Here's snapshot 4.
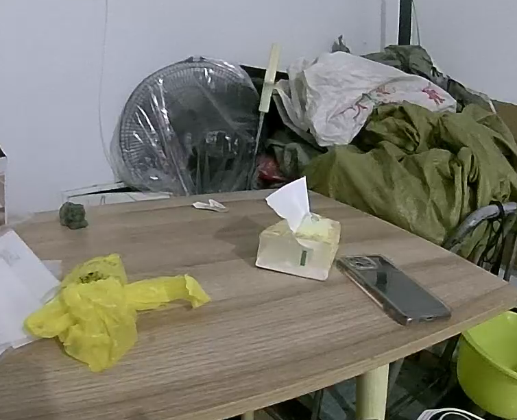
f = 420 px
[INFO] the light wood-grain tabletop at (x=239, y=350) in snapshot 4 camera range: 35 cm.
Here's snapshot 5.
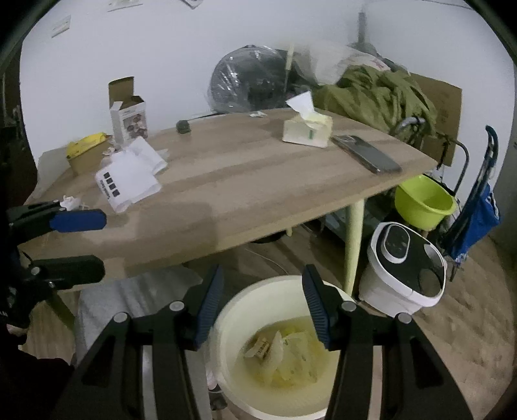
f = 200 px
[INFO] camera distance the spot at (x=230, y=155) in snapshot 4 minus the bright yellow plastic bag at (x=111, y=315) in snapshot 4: 68 cm.
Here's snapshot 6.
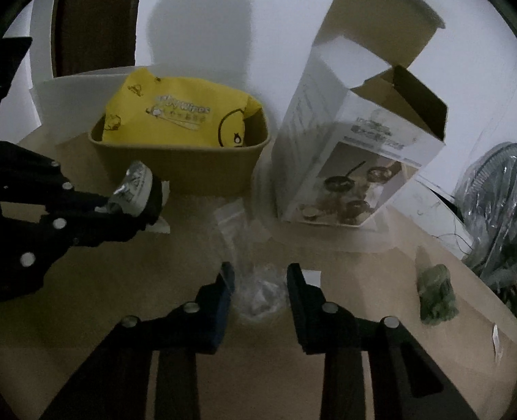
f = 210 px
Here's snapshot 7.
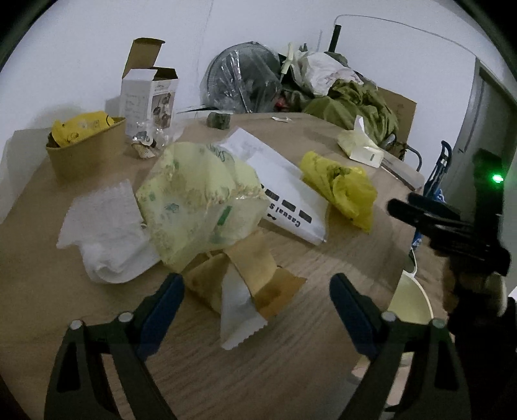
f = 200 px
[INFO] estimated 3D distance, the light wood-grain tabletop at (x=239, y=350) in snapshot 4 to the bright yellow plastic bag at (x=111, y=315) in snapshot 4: 11 cm.
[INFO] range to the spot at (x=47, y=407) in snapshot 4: 25 cm.
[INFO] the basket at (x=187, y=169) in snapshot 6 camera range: 15 cm.
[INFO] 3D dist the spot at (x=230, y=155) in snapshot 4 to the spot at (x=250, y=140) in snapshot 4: 12 cm.
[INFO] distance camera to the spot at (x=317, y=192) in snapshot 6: 15 cm.
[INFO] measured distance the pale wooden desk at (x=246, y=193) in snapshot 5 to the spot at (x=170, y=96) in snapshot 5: 81 cm.
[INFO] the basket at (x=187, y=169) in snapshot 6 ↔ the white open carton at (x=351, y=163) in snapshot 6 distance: 12 cm.
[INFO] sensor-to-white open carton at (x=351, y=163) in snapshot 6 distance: 12 cm.
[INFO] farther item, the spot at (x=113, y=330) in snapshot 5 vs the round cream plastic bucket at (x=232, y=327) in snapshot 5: The round cream plastic bucket at (x=232, y=327) in snapshot 5.
